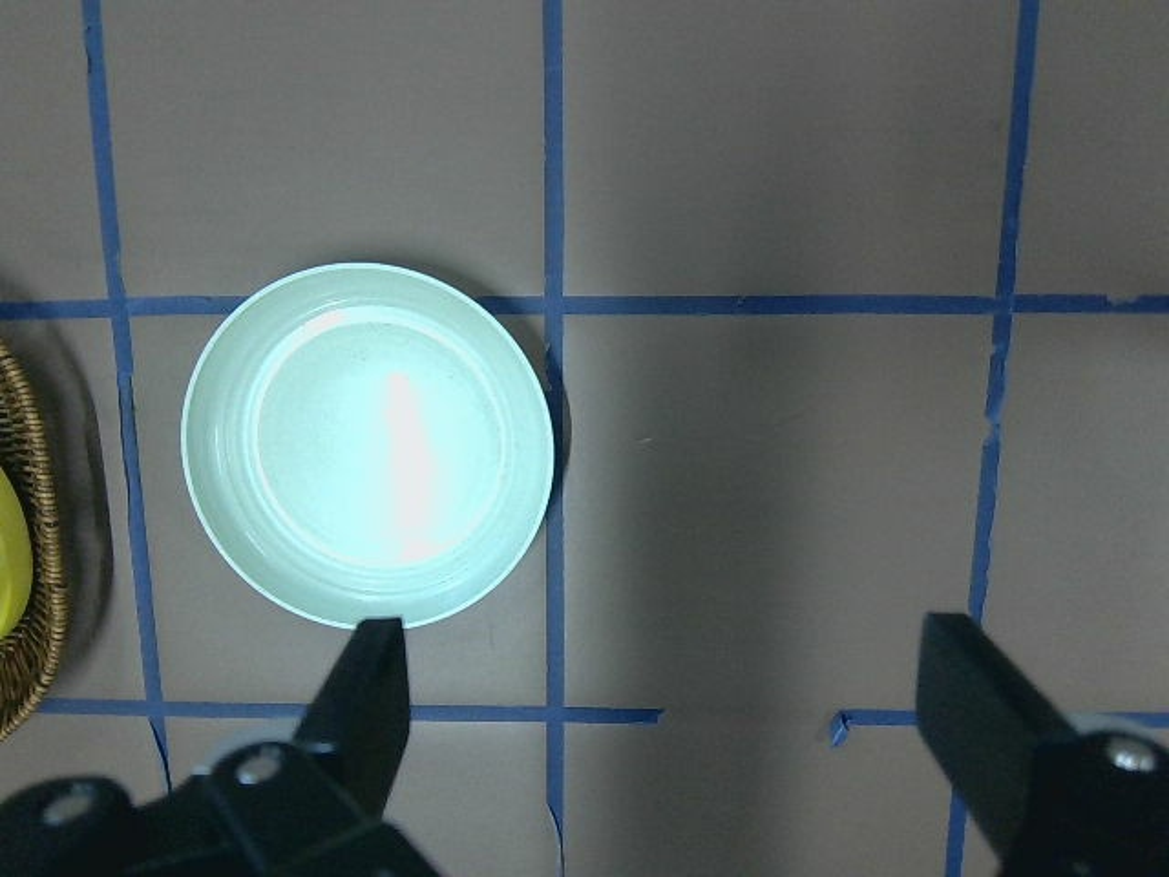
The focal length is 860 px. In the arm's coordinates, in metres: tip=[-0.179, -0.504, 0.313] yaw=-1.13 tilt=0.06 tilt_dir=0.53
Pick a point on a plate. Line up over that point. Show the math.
Plate: at (368, 430)
Going straight down, the gripper lands at: (636, 424)
Error right in the picture ≈ -0.147 m
Error up in the picture ≈ -0.002 m
Picture right, in the arm's axes = (cos(yaw), sin(yaw)) = (cos(-1.13), sin(-1.13)) = (0.427, -0.904)
Picture up, in the arm's axes = (-sin(yaw), cos(yaw)) = (0.904, 0.427)
Move = error right * picture right + error up * picture up = -0.147 * (0.427, -0.904) + (-0.002) * (0.904, 0.427) = (-0.065, 0.132) m
Goal = tip + move = (-0.179, -0.504) + (-0.065, 0.132) = (-0.244, -0.372) m
Distance to move = sqrt((-0.065)^2 + 0.132^2) = 0.147 m
Lined up before the move (within 0.02 m)? 0.147 >= 0.02, so no
